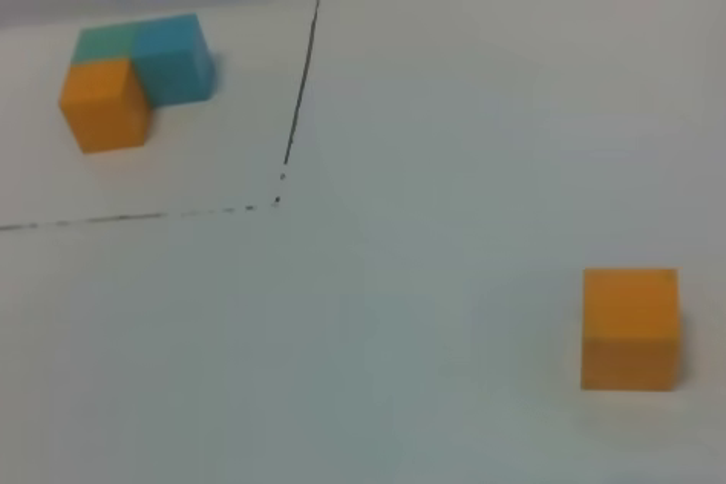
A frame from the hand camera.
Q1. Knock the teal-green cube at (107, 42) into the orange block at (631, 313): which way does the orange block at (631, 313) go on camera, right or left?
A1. right

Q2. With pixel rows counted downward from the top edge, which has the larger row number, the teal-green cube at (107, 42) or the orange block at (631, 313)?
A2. the orange block

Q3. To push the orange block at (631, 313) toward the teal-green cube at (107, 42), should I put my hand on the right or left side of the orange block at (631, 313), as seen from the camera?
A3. right

